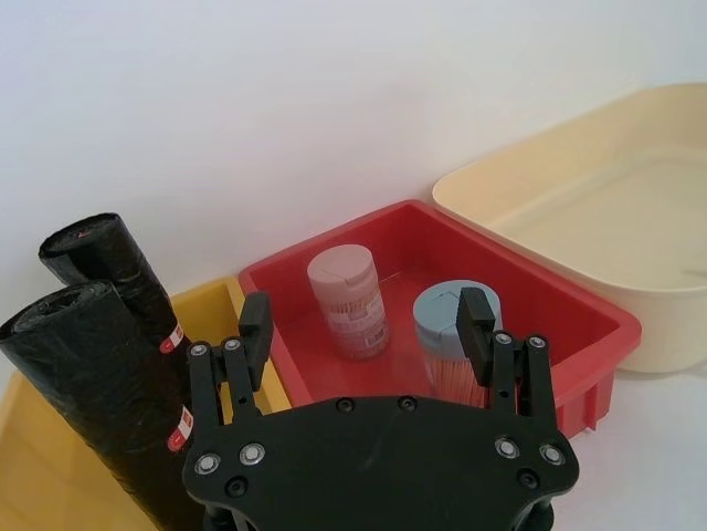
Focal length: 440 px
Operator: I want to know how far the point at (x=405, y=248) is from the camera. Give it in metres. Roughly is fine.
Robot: 0.43m.
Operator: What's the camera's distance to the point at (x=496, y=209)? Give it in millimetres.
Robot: 477mm.
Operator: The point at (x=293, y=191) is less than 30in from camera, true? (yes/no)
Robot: Yes.
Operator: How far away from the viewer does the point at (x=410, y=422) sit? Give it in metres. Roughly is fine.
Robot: 0.11m.
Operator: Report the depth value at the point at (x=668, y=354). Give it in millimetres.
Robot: 277mm.
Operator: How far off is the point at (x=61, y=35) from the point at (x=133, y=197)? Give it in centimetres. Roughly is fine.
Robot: 11cm.
